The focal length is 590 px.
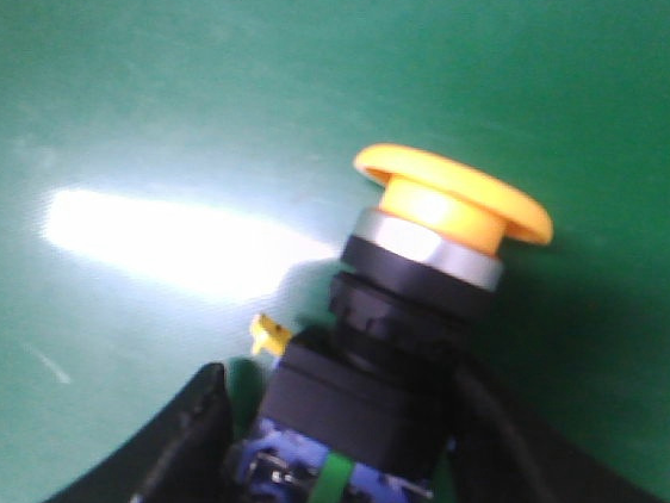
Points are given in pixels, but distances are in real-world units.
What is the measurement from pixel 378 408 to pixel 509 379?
44 millimetres

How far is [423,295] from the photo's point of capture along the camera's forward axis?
0.328ft

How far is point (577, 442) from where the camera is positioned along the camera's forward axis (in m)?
0.129

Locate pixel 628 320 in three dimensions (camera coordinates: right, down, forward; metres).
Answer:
(0.064, 0.015, 0.130)

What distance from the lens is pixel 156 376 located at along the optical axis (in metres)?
0.135

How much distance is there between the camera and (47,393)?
0.136m

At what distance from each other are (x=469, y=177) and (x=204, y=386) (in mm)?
59

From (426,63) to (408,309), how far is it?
6.5 cm

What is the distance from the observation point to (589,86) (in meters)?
0.133

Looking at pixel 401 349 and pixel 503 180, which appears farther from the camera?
pixel 503 180

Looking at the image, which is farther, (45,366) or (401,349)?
(45,366)

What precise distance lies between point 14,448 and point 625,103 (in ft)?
0.521

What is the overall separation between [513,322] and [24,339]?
0.367ft

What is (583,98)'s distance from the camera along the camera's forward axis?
0.133 m

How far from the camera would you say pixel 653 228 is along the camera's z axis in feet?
0.428

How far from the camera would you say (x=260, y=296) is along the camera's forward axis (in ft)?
0.442

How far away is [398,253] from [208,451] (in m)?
0.045

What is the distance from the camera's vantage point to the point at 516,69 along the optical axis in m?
0.135

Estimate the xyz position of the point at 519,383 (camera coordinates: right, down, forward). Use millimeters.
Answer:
(41, 29, 130)

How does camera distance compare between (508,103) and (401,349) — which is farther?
(508,103)

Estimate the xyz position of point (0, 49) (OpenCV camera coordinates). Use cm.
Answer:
(-8.1, -4.9, 14.2)
